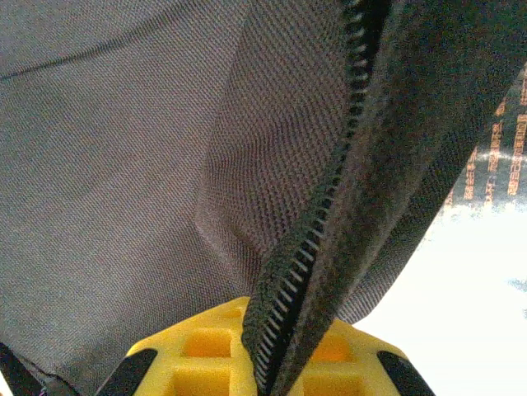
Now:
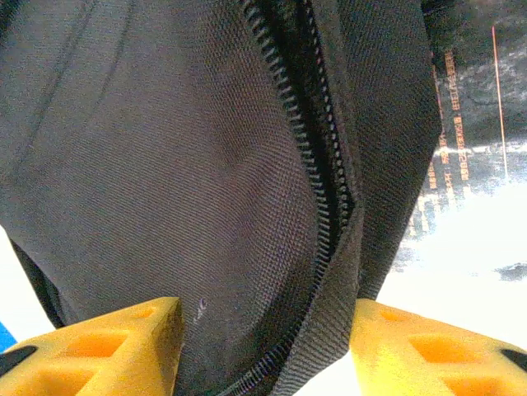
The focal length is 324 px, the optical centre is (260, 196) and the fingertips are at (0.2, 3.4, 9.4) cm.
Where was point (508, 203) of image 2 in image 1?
out of view
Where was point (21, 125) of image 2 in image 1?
out of view
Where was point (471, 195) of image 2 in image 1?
[514, 213]
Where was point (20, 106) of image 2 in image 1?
out of view
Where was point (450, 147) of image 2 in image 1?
[502, 151]
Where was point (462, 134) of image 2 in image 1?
[523, 138]
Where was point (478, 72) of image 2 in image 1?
out of view
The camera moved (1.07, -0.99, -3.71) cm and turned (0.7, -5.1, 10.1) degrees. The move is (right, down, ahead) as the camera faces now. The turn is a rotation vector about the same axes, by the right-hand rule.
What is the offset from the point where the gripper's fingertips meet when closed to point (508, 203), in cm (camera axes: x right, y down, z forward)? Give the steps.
Same point in image 1: out of view, so can't triangulate
Depth ~ 15.3 cm
Right of the camera ~ 11.9 cm
Down from the camera ~ 0.3 cm
From the fingertips = (right, down, depth) - fingertips = (11.9, 0.3, 15.3) - (0.2, 3.4, 9.4) = (11.7, -3.1, 5.9) cm
Would the fingertips close on that exact spot? no
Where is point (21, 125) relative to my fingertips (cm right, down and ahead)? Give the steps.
Same point in image 1: out of view, so can't triangulate
Depth ~ 18.7 cm
Right of the camera ~ -14.0 cm
Down from the camera ~ -4.1 cm
From the fingertips = (right, down, depth) - fingertips = (-14.0, -4.1, 18.7) - (0.2, 3.4, 9.4) = (-14.2, -7.5, 9.3) cm
Would the fingertips close on that exact spot? no
